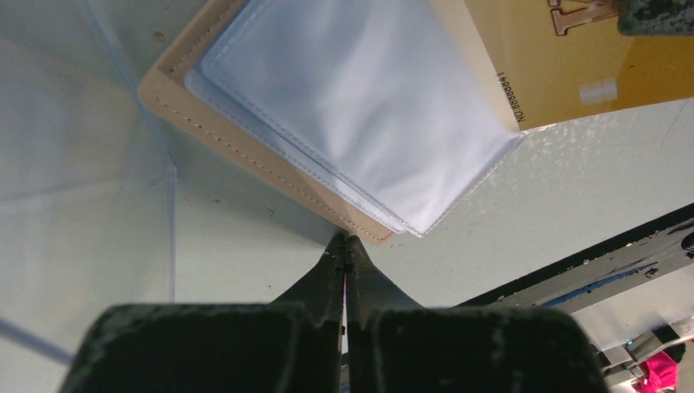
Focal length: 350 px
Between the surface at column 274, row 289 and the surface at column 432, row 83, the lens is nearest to the surface at column 432, row 83.
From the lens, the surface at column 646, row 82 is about 8.8 centimeters away.
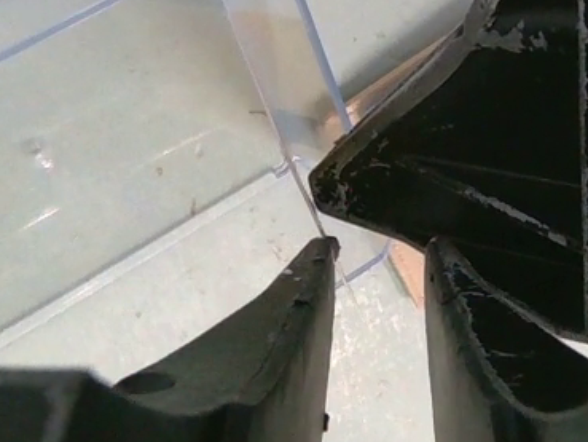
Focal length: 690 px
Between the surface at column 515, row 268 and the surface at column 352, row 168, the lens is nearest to the surface at column 515, row 268.
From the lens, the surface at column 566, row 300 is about 12.8 centimeters away.
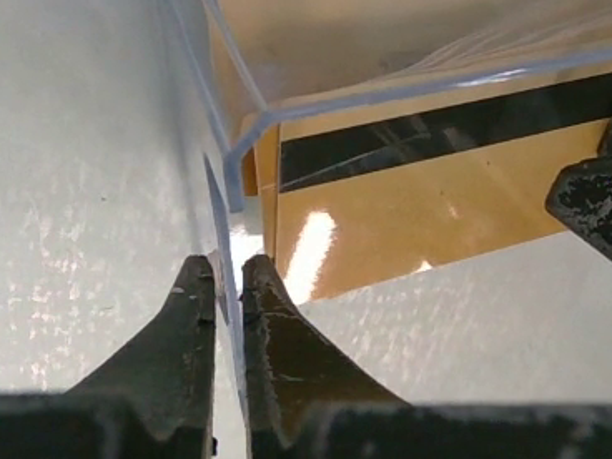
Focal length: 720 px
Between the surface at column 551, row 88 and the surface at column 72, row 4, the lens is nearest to the surface at column 72, row 4.
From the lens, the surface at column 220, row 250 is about 17.0 centimeters away.
